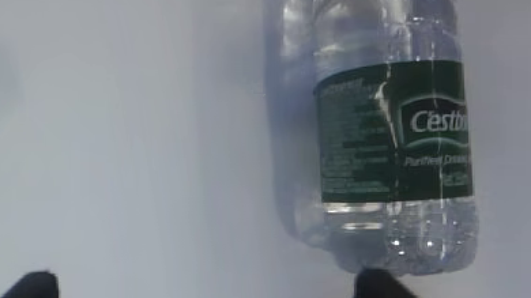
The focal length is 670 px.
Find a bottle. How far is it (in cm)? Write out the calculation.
Position in the image: (396, 177)
Opposite edges: (314, 65), (461, 51)
Apparent size = √((461 − 314)² + (65 − 51)²) = 148 px
Actual size ≈ 5.7 cm
Distance from the camera = focal length × actual size ÷ apparent size = 670 × 5.7 ÷ 148 = 25.8 cm
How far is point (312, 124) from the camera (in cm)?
31.3
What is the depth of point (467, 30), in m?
0.320
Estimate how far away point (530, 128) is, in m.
0.320
